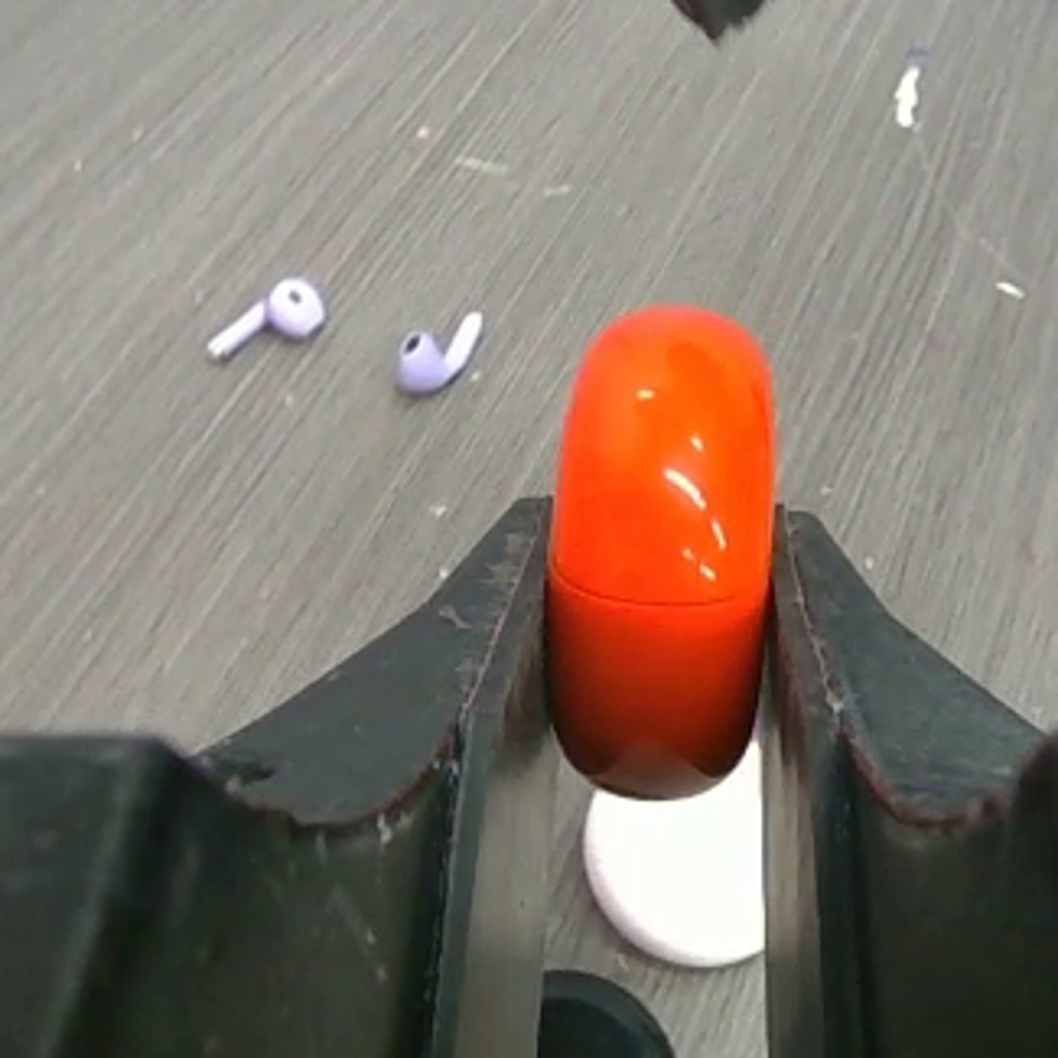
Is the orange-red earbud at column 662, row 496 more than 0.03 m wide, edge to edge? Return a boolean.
False
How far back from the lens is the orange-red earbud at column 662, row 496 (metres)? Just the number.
0.110
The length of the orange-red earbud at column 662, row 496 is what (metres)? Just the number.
0.047
